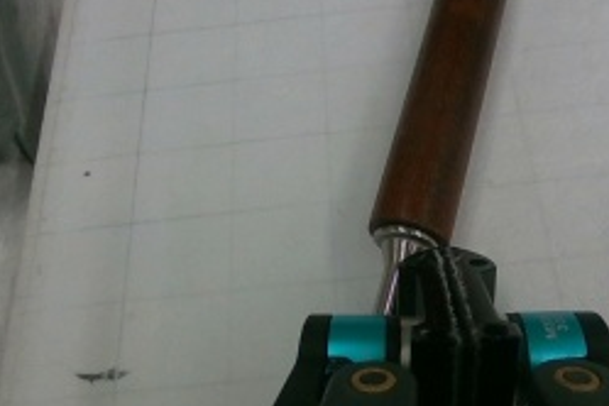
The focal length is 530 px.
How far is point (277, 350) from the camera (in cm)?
11.2
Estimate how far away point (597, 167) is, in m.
0.124
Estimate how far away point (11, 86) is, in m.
0.231
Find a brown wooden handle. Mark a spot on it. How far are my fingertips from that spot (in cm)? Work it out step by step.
Where the fingertips would meet: pixel (427, 307), depth ≈ 11.2 cm
Brown wooden handle: pixel (424, 174), depth ≈ 10.2 cm
Ahead = object depth − fingertip depth = 10.2 − 11.2 = -1.0 cm
Right of the fingertips ≈ -0.1 cm
Down from the fingertips ≈ -2.6 cm
Total distance = √(ahead² + right² + down²) = √((-1.0)² + (-0.1)² + (-2.6)²) = 2.8 cm
